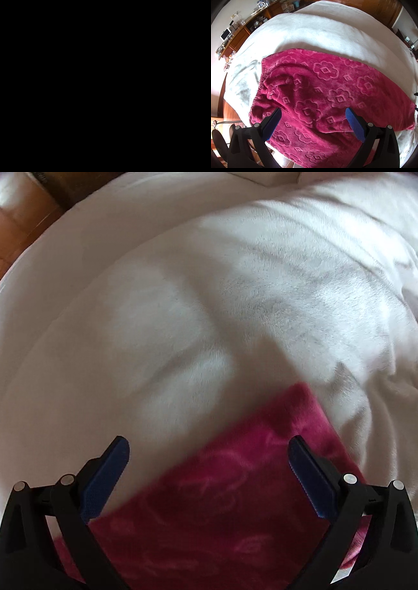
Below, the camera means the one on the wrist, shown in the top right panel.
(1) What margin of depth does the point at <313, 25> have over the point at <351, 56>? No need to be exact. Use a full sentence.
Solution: Seen from the camera, the point at <313, 25> lies further off than the point at <351, 56> by about 45 mm.
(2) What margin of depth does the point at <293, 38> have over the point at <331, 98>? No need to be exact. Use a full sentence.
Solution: Seen from the camera, the point at <293, 38> lies further off than the point at <331, 98> by about 65 mm.
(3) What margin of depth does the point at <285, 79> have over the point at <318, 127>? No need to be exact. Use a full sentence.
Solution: Seen from the camera, the point at <285, 79> lies further off than the point at <318, 127> by about 53 mm.
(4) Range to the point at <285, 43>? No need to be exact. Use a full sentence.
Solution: The distance between the lens and the point at <285, 43> is 322 mm.
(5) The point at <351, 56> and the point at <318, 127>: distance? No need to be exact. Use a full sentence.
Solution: Measured in 3D, the distance from the point at <351, 56> to the point at <318, 127> is 277 mm.
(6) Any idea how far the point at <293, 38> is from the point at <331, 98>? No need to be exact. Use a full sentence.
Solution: In the real scene, the point at <293, 38> and the point at <331, 98> are separated by 311 mm, point to point.
